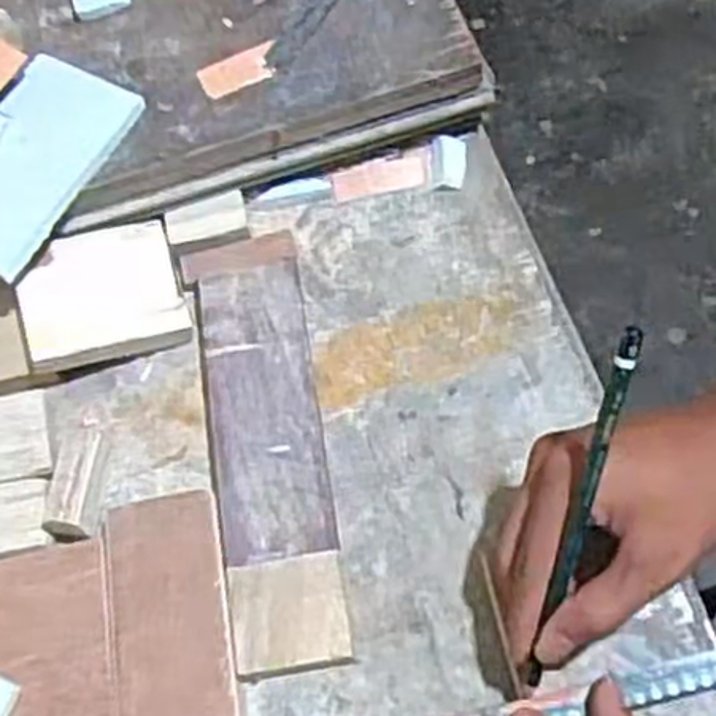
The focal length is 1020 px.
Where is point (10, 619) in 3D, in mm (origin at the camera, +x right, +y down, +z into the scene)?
(-156, 116, 475)

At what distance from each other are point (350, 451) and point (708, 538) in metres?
0.177

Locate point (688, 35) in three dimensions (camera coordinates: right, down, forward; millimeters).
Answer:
(513, -502, 1543)

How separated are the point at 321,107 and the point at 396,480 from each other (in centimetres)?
19.2

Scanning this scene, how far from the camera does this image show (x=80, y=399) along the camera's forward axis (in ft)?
1.725

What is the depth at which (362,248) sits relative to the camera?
547 mm

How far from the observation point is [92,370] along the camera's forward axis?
0.527 metres

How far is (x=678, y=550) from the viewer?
1.278 feet

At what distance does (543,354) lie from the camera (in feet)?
1.672

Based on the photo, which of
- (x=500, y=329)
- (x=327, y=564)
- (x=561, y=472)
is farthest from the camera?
(x=500, y=329)

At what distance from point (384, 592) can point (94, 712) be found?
0.442 feet

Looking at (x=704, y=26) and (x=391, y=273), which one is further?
(x=704, y=26)

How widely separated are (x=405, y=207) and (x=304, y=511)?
0.177m

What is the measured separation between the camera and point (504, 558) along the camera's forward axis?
42.8 centimetres

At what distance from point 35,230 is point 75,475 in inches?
4.75

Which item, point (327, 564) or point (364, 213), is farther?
point (364, 213)

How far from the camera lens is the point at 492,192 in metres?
0.552

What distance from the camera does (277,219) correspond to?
557 mm

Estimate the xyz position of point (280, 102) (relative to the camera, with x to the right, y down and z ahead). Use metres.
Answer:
(-0.041, -0.133, 0.520)

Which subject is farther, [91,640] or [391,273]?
[391,273]

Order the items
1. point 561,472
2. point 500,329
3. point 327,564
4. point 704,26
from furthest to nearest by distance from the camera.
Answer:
point 704,26
point 500,329
point 327,564
point 561,472

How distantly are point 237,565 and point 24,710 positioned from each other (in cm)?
10.7

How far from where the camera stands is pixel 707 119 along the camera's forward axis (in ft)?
4.836
